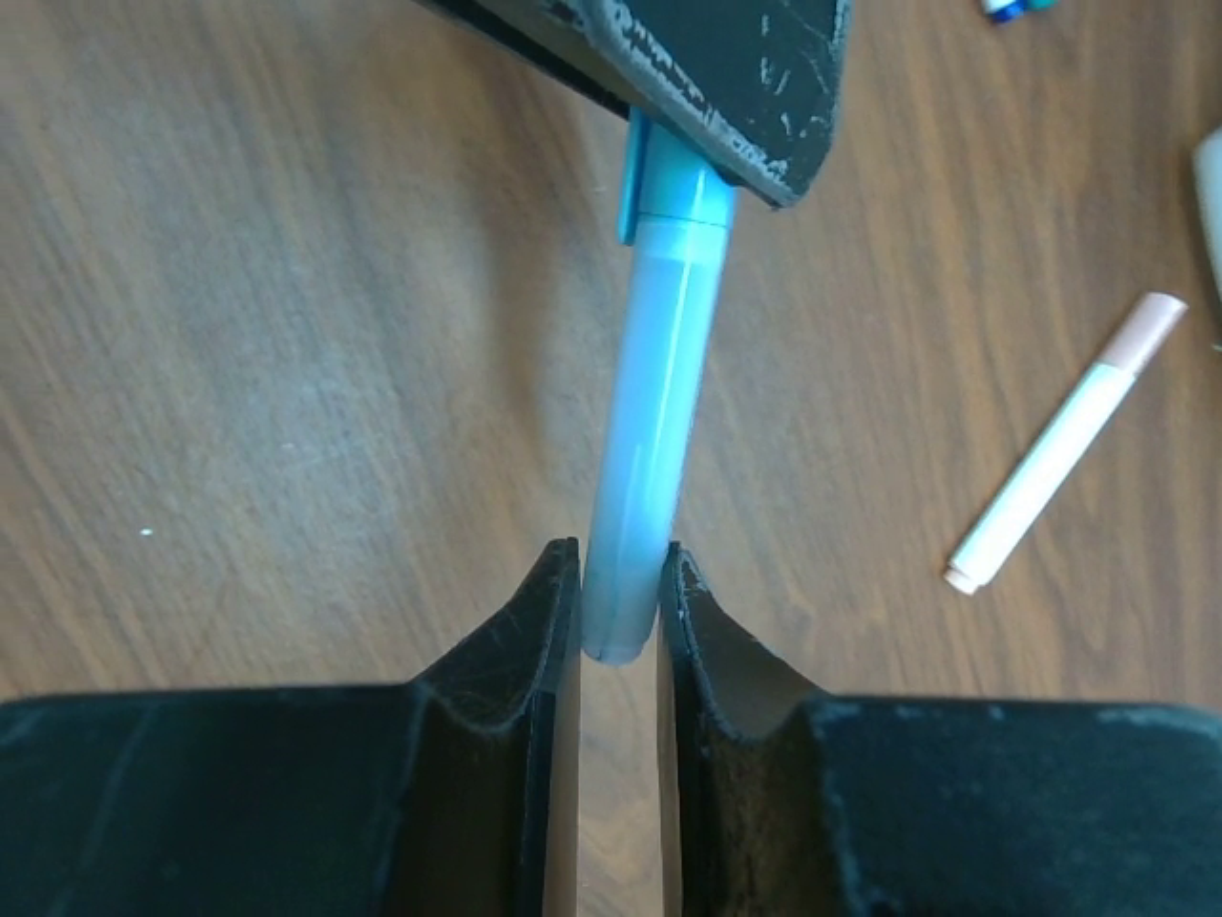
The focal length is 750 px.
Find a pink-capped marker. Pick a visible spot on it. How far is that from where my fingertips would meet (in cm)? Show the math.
Where the fingertips would meet: at (619, 561), depth ≈ 14.9 cm
Pink-capped marker: at (1068, 440), depth ≈ 25.8 cm
Ahead = object depth − fingertip depth = 25.8 − 14.9 = 10.9 cm
Right of the fingertips ≈ 15.4 cm
Down from the fingertips ≈ -2.8 cm
Total distance = √(ahead² + right² + down²) = √(10.9² + 15.4² + (-2.8)²) = 19.1 cm
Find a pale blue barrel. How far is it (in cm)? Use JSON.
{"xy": [650, 402], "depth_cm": 12.5}
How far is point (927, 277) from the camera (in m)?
0.24
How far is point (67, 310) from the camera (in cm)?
19.7
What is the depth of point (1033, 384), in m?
0.26
